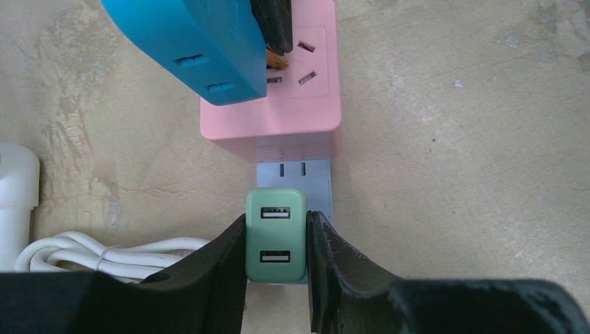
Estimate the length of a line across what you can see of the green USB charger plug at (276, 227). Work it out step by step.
Actual span ≈ 3.9 cm
Opposite edges: (276, 188), (276, 282)
Apparent span = 282 − 188 = 94 px
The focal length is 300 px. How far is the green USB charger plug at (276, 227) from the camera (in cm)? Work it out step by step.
Distance from the camera = focal length × actual span / apparent span = 300 × 3.9 / 94 = 12.4 cm
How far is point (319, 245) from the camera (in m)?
0.103
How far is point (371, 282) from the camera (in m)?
0.067
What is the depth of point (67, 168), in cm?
23.6
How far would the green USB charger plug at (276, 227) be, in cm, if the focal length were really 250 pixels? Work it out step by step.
Distance from the camera = focal length × actual span / apparent span = 250 × 3.9 / 94 = 10.4 cm
